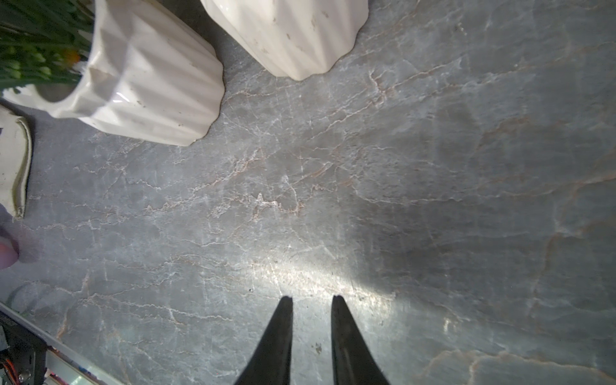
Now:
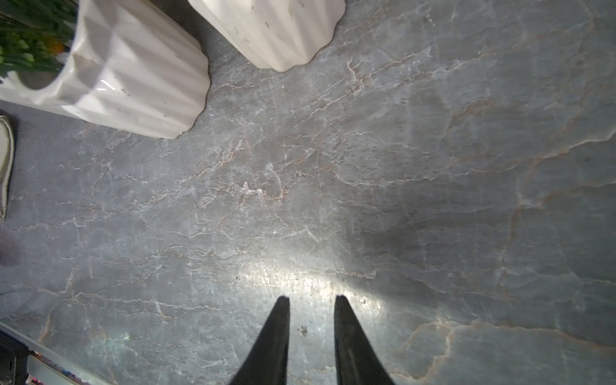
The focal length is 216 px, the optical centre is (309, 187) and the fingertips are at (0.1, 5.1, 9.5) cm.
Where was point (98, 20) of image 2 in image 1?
[115, 32]
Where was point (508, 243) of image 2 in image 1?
[542, 273]
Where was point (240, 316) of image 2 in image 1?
[253, 328]
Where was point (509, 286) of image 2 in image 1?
[541, 318]
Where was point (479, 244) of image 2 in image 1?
[509, 271]
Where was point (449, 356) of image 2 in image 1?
out of view
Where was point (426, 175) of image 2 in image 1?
[452, 195]
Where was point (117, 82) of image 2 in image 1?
[132, 94]
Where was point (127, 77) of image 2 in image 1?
[143, 89]
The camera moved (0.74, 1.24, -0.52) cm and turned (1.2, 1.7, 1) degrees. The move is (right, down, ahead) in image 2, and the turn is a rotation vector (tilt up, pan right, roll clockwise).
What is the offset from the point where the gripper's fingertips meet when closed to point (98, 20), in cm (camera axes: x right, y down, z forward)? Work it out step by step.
Match in image 1: (115, 32)
Lens distortion: small
With the camera's turn undone = (115, 32) rotated by (-1.2, -1.7, -1) degrees = (103, 38)
Shift in y = 38 - 20 = 18 px
Pixels from centre = 38 - 187 = -149 px
Depth = (focal length × move down - pixels from centre × move ahead) / shift = (216 × 1.24 - (-149) × (-0.52)) / 18 = (267.84 - 77.48) / 18 = 190.36 / 18 = 10.6 cm
Right of the camera ≈ -10.4 cm
Down from the camera ≈ -7.6 cm
Offset = (right, down, depth) - fingertips = (-10.4, -7.6, 10.6) - (0.1, 5.1, 9.5) = (-10.5, -12.7, 1.1) cm
If I closed now, would that point be between the fingertips? no
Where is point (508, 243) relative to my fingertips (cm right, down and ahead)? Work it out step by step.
Match in image 1: (542, 273)
Lens distortion: small, but non-square pixels can throw off triangulation
Estimated depth ≈ 11.8 cm
Right of the camera ≈ 10.9 cm
Down from the camera ≈ 2.9 cm
Offset = (right, down, depth) - fingertips = (10.9, 2.9, 11.8) - (0.1, 5.1, 9.5) = (10.8, -2.2, 2.3) cm
If I closed now, would that point be between the fingertips? no
